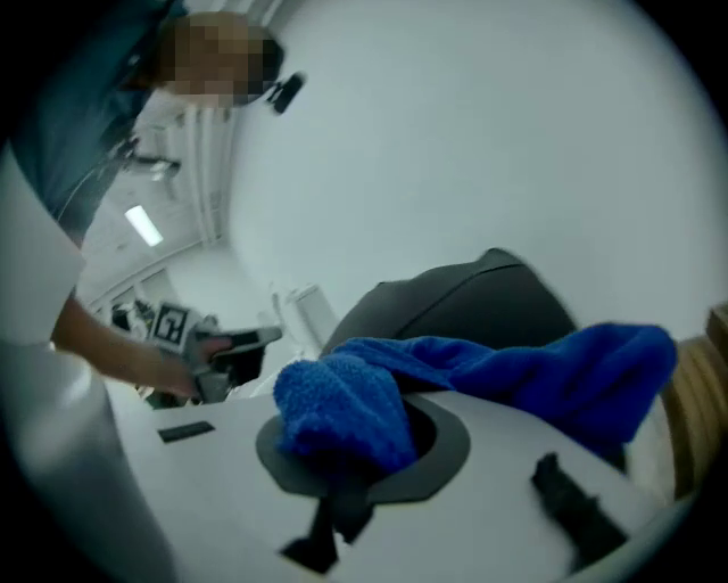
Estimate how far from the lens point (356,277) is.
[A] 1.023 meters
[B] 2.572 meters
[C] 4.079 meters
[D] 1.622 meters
A
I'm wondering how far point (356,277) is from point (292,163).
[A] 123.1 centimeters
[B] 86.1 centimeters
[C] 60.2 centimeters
B
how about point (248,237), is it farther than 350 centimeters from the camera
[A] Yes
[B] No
B
